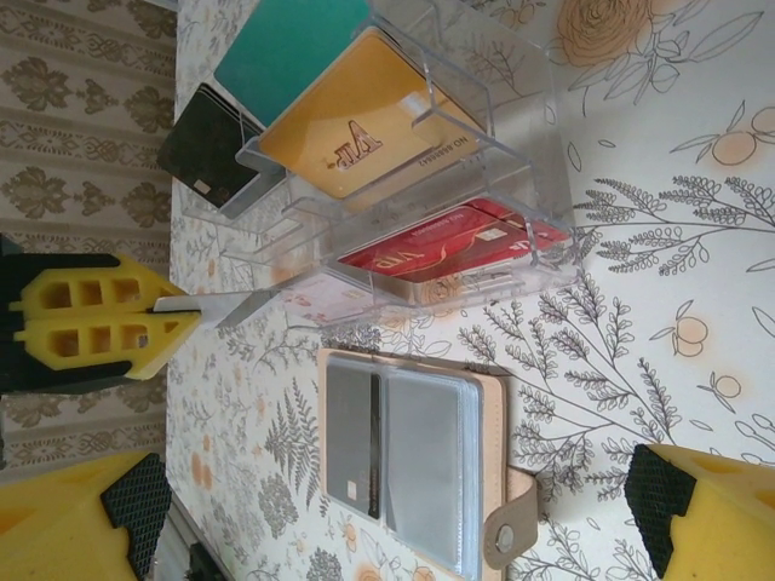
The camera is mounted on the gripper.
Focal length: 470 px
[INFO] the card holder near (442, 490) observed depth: 23.7 cm.
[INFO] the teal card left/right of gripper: Left.
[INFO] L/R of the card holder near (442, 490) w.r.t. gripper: Right.
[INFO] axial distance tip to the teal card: 13.4 cm.
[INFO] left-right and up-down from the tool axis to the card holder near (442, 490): 2.6 cm to the right; 12.0 cm down.
